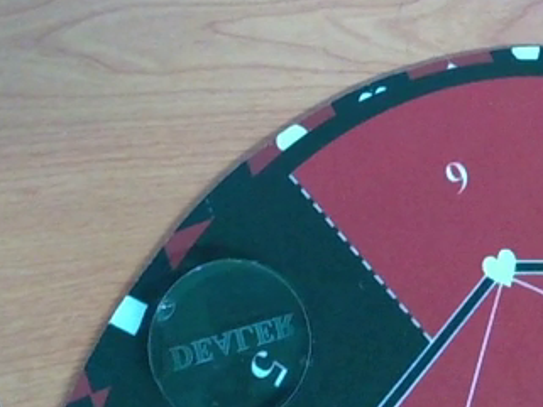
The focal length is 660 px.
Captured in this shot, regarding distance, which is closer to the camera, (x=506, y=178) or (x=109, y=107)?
(x=109, y=107)

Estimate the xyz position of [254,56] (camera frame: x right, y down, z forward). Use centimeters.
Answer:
(-0.7, -6.3, 28.0)

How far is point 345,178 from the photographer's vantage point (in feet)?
0.90

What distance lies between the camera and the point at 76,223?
250 millimetres

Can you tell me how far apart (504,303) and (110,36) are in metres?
0.20

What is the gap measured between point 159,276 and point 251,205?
45 millimetres

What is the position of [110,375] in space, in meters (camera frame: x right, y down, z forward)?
(-0.056, 0.061, 0.239)

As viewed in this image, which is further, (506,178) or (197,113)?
(506,178)

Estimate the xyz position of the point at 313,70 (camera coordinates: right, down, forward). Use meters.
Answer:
(0.018, -0.058, 0.285)

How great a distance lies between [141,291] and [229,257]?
35 millimetres

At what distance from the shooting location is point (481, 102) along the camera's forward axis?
29.7cm

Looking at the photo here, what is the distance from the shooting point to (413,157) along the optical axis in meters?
0.28

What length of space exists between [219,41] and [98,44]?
0.161 ft

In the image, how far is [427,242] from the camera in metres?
0.28

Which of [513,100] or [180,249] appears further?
[513,100]

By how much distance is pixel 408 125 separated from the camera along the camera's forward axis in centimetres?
28.6

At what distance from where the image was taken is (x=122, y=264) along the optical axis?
25.1 centimetres

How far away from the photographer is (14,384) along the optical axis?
0.23 meters

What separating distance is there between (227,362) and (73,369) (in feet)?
0.18

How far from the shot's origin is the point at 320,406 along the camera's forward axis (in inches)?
9.92

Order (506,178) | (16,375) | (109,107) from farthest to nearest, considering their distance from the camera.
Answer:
(506,178) > (109,107) > (16,375)

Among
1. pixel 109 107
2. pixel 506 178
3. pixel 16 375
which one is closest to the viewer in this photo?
pixel 16 375

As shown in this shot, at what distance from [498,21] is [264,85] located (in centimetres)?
12.4
